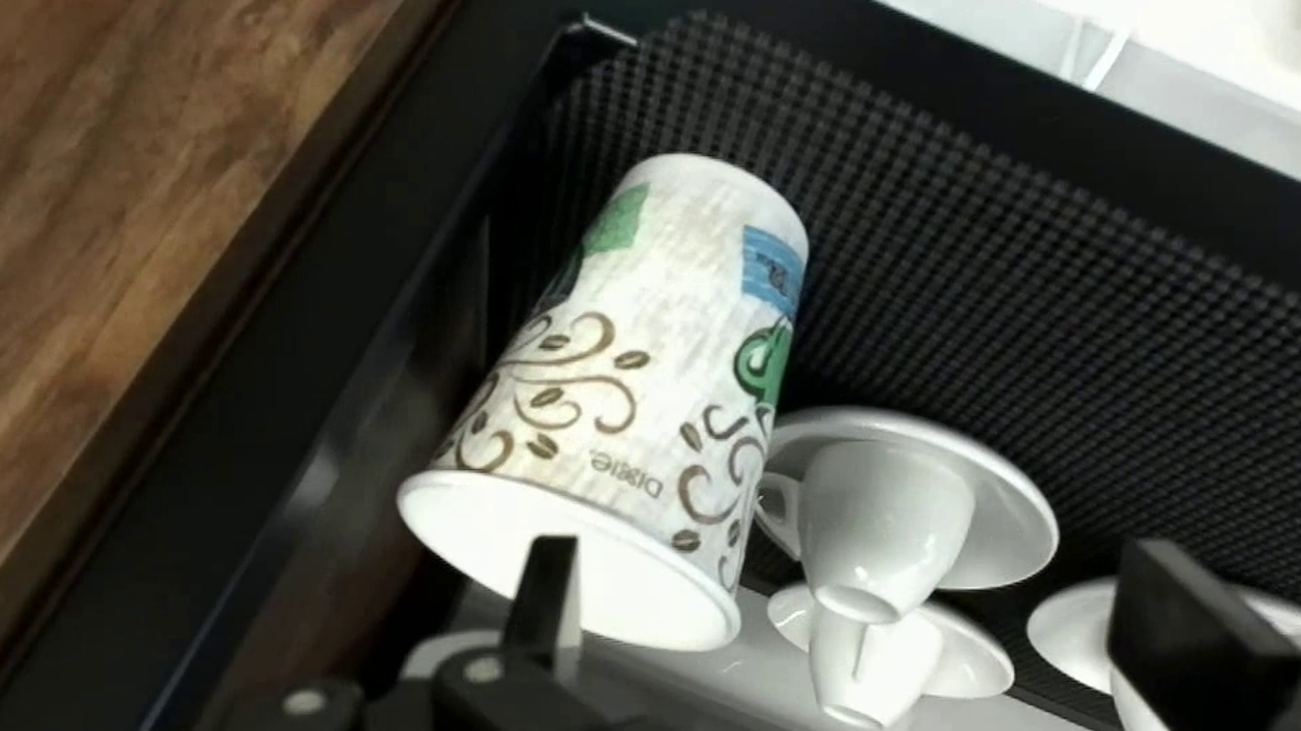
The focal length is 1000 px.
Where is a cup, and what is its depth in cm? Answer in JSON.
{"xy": [608, 442], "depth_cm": 22.1}
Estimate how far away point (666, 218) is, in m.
0.258
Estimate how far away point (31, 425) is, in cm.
17.1
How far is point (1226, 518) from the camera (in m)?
0.326
